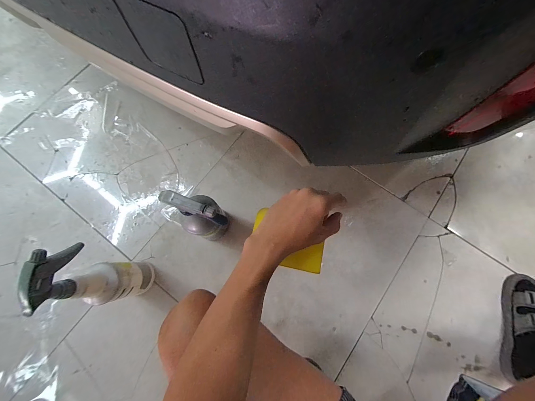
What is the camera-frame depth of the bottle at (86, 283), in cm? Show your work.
Edges: (17, 286), (152, 265)
Physical size parallel to the image plane ~ 28.9 cm
Size in pixels = sqrt((152 - 17)**2 + (286 - 265)**2) = 137 px
Focal length ~ 230 px
Distance from the camera = focal length * physical size / size in pixels = 230 * 28.9 / 137 = 48.5 cm
